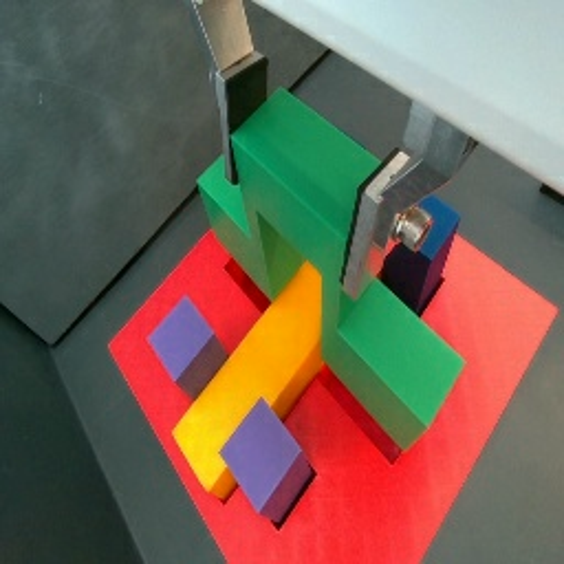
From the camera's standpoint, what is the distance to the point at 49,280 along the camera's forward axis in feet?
1.105

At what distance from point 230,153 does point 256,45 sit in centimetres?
29.6

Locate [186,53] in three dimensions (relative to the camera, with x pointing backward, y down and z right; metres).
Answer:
(-0.372, -0.188, -0.097)

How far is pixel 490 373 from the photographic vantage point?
215mm

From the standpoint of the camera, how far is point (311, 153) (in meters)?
0.140

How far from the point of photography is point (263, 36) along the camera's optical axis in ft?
1.326

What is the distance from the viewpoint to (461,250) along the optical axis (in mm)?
250

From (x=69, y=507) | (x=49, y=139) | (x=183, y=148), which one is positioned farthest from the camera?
(x=183, y=148)

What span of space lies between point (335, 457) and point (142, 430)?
6.94 inches

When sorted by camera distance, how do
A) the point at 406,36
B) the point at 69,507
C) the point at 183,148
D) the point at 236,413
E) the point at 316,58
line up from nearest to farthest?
the point at 406,36
the point at 236,413
the point at 69,507
the point at 183,148
the point at 316,58

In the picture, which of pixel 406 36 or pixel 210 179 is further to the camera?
pixel 210 179

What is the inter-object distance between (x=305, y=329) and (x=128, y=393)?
0.188m

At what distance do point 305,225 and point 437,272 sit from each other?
127 millimetres

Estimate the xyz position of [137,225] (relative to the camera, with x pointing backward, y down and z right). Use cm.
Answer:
(-36.6, -4.7, -14.6)

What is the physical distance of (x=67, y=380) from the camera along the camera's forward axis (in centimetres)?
33.2

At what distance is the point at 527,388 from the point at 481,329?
0.235ft

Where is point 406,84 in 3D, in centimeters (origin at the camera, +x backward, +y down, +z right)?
(-6.8, -3.0, 2.6)

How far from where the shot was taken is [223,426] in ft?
0.673

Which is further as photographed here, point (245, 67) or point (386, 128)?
point (386, 128)

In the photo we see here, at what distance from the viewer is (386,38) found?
0.066 metres

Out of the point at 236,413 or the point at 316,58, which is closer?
the point at 236,413

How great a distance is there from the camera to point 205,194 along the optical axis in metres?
0.220

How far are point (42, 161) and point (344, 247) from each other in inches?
12.99
